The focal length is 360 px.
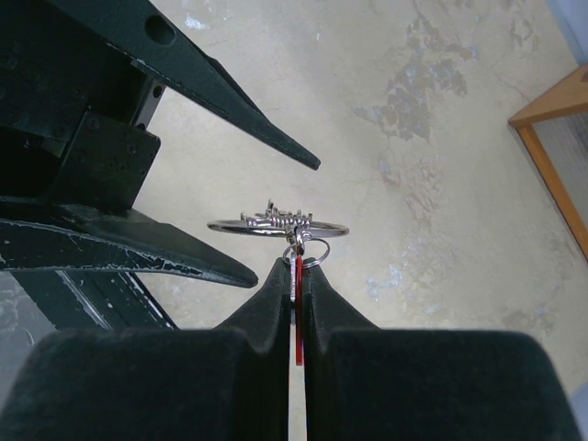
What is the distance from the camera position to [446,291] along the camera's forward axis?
536 mm

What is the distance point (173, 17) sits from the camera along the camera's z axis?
0.452 m

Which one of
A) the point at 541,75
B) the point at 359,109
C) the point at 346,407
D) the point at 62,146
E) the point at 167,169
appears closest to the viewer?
the point at 346,407

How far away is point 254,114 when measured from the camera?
0.458 ft

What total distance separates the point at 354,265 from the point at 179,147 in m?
0.285

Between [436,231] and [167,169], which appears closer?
[167,169]

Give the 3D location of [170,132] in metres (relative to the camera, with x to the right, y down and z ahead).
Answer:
(-0.167, -0.119, 0.462)

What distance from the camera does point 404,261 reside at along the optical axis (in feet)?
1.716

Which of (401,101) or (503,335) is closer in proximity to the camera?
(503,335)

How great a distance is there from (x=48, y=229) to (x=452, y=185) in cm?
51.2

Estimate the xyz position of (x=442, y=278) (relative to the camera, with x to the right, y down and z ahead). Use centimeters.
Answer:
(21.1, 7.9, 53.4)

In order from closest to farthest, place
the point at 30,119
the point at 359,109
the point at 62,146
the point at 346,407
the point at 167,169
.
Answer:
the point at 346,407 < the point at 30,119 < the point at 62,146 < the point at 167,169 < the point at 359,109

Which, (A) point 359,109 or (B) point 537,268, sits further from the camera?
(B) point 537,268

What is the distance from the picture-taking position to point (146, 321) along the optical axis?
47.0 centimetres

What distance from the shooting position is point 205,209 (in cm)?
47.6

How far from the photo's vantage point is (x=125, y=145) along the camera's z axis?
163 millimetres

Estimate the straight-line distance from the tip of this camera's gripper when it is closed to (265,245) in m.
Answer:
0.344

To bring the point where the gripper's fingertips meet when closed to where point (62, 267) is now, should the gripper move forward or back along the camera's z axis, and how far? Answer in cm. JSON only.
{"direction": "back", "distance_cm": 2.2}

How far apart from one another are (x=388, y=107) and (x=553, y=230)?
0.327m

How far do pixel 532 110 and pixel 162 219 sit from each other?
0.525 meters

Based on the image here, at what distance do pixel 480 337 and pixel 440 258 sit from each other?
533 millimetres

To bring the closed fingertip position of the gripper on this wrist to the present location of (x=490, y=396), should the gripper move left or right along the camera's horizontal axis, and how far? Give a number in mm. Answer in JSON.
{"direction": "right", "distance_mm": 18}

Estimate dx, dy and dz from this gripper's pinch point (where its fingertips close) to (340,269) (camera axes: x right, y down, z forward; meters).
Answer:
(0.058, 0.047, 0.360)

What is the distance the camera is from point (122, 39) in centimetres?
11.0

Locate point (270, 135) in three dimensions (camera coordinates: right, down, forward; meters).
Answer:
(-0.012, -0.036, 0.144)

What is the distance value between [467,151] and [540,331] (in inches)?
12.26

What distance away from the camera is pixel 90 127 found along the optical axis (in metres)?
0.142
